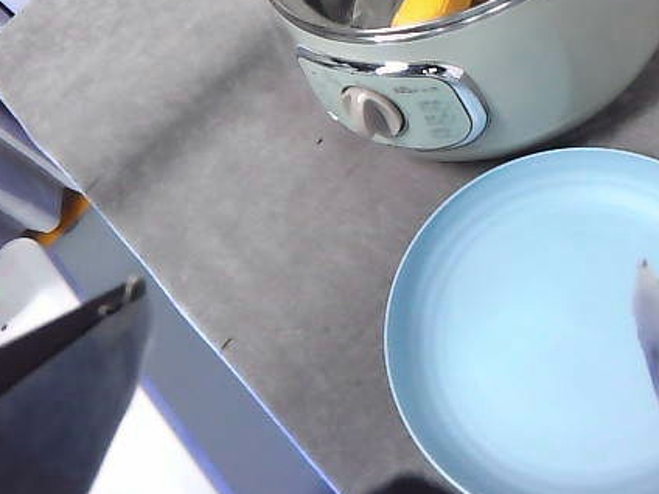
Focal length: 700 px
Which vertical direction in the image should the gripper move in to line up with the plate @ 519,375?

down

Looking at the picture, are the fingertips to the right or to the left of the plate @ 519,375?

left

